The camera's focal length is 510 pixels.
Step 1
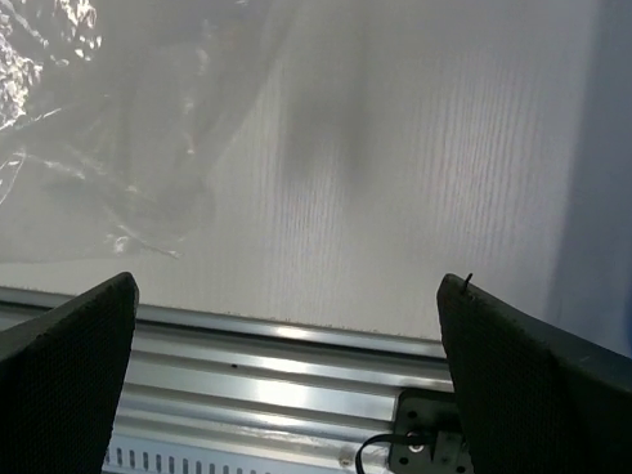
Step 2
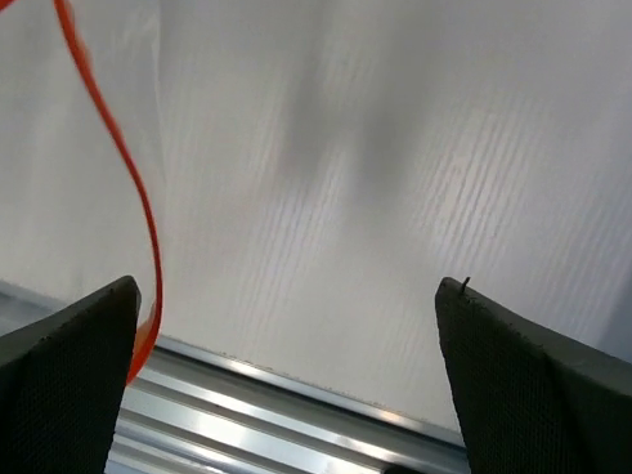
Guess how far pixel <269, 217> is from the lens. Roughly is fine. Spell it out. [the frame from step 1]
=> Thirty-three centimetres
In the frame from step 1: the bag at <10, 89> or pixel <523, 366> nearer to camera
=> Pixel <523, 366>
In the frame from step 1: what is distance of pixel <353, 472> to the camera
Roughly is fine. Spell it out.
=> Thirty-eight centimetres
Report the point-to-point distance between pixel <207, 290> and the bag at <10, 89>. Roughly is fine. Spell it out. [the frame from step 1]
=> Nineteen centimetres
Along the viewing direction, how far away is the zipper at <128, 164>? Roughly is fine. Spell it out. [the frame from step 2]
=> Thirty centimetres
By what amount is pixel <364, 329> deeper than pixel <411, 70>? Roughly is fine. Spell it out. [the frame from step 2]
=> Four centimetres
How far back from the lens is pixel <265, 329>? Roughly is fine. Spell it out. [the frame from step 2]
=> Thirty-two centimetres
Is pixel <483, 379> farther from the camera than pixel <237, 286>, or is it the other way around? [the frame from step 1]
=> Pixel <237, 286>
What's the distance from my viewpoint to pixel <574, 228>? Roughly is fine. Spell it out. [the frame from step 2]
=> Twenty-eight centimetres
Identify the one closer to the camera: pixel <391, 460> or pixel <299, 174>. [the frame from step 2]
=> Pixel <299, 174>
